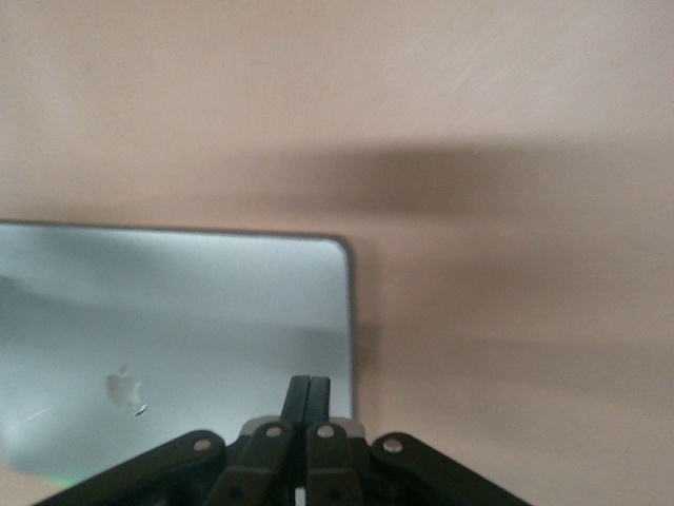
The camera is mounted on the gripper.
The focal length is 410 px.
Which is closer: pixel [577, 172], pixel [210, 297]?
Pixel [577, 172]
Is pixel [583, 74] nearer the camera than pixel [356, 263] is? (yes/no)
Yes
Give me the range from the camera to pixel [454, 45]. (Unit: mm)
162 mm
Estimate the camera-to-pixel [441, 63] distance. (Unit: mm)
165 mm
